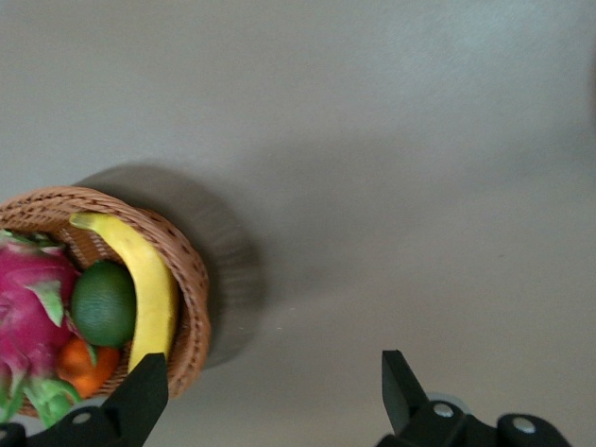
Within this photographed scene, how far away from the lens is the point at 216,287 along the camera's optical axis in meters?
0.399

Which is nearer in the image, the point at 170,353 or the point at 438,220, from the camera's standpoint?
the point at 438,220

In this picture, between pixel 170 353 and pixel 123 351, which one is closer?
pixel 170 353

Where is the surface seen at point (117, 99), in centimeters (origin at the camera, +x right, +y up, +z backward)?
(-17.6, 12.1, -35.6)

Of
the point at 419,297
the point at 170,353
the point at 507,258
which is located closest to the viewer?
the point at 507,258

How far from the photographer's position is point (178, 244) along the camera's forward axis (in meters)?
0.359

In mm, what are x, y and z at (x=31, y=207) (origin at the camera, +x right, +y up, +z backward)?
(-244, 15, -333)

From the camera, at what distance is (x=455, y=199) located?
1.052 feet

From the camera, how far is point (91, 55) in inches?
13.68

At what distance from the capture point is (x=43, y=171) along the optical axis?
397 millimetres

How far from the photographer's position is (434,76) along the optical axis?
29.5cm

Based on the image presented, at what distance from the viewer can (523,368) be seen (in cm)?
35.5

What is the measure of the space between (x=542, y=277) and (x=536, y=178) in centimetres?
9.2

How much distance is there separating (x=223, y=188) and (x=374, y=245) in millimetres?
157

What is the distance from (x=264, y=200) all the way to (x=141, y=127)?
0.468 feet

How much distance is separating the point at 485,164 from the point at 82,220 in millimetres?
370

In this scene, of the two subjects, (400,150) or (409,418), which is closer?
(409,418)

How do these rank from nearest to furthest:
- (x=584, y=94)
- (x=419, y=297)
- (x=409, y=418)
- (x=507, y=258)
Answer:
(x=409, y=418), (x=584, y=94), (x=507, y=258), (x=419, y=297)

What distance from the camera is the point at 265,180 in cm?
35.1

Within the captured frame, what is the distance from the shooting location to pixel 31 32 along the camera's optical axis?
352 millimetres

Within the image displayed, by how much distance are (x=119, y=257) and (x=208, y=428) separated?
251mm

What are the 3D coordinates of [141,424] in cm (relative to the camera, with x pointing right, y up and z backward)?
(-5.3, -6.9, -12.3)

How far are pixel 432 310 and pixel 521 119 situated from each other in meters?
0.187
